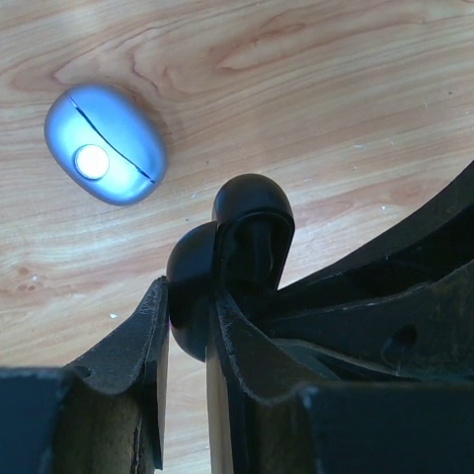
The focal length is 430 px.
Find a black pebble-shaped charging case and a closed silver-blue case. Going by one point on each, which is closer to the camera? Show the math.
Black pebble-shaped charging case: pixel (194, 282), depth ≈ 11.8 cm
Closed silver-blue case: pixel (106, 145), depth ≈ 20.1 cm
Comparison: 11.8 < 20.1
Closer: black pebble-shaped charging case
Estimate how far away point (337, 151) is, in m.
0.24
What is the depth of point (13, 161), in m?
0.23
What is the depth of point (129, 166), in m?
0.20
